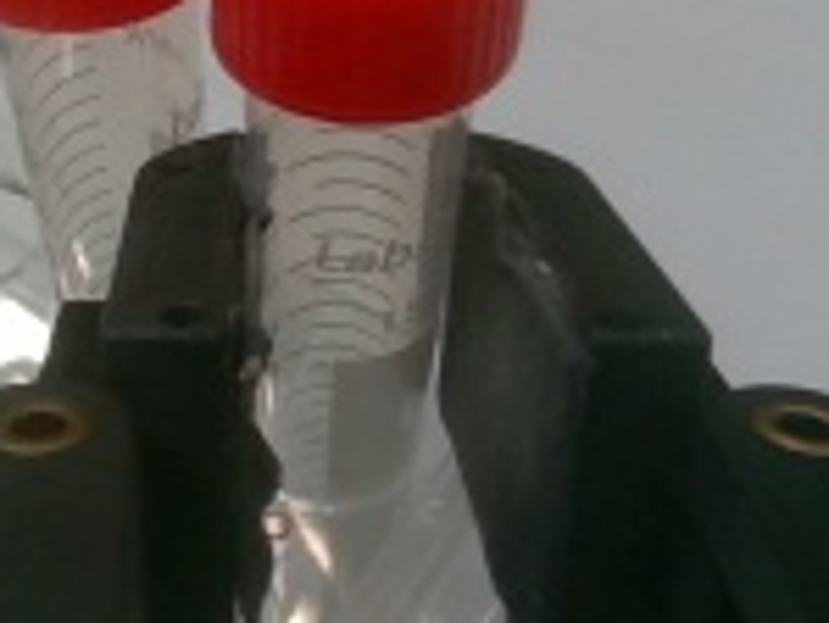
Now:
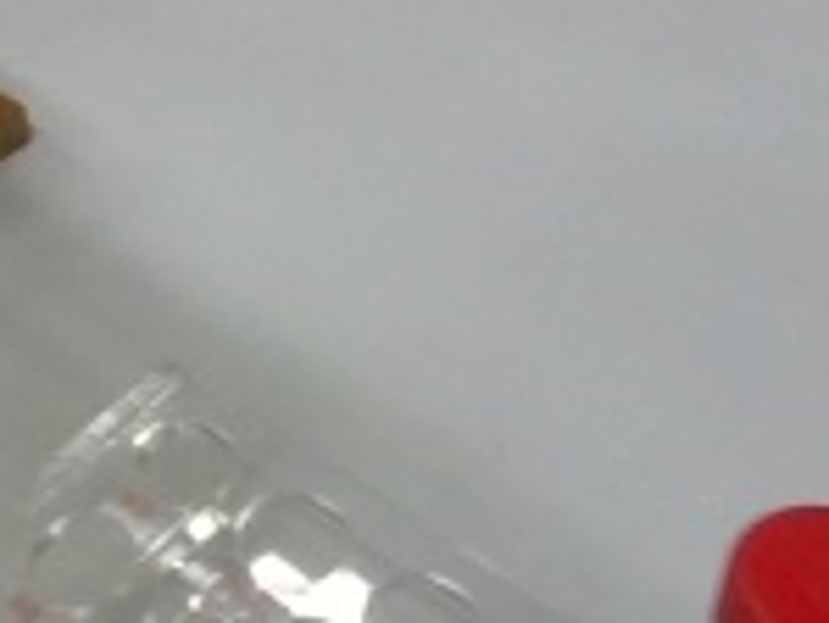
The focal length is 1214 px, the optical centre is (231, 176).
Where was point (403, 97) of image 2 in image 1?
out of view
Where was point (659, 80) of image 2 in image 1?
out of view
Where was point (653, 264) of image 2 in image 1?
out of view
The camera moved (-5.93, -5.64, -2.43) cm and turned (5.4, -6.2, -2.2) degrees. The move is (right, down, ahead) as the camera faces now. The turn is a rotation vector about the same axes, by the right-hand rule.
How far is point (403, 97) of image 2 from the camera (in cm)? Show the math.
Match in image 1: out of view, so can't triangulate
Depth by eye ≈ 40.1 cm
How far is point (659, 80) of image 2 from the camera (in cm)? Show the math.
Match in image 1: out of view, so can't triangulate
Depth by eye ≈ 39.3 cm
